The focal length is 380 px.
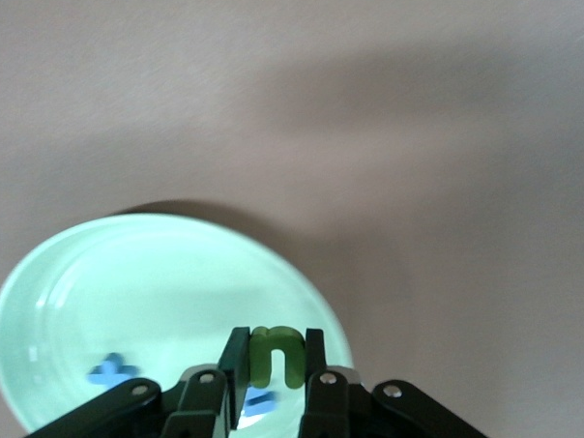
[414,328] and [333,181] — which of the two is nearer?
[333,181]

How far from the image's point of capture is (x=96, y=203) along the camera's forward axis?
204mm

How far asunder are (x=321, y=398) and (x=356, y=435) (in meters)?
0.016

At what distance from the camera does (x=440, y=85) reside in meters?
0.174

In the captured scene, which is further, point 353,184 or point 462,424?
point 353,184

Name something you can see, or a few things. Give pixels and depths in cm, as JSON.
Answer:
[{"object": "green plate", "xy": [133, 277], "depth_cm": 21.3}]

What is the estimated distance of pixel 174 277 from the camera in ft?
0.695

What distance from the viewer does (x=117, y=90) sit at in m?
0.184

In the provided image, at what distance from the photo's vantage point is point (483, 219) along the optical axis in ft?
0.637

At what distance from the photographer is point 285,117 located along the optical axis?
183mm

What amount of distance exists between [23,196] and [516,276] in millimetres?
274

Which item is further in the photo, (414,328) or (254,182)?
(414,328)

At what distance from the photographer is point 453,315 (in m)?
0.214

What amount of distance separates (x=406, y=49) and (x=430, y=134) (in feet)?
0.135

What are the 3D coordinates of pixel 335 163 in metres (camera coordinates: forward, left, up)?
(0.189, -0.022, 0.028)

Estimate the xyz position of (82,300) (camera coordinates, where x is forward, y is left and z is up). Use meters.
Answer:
(0.220, 0.122, -0.048)

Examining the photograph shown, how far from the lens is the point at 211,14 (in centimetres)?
17.0

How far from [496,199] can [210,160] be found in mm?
149
